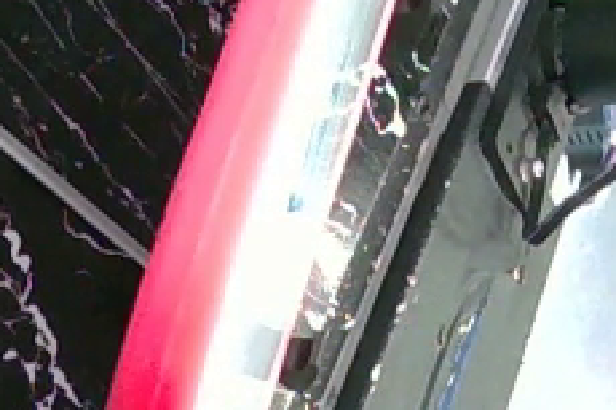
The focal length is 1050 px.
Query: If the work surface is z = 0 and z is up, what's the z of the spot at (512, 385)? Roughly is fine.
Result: about 0 mm
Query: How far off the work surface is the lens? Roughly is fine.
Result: about 230 mm
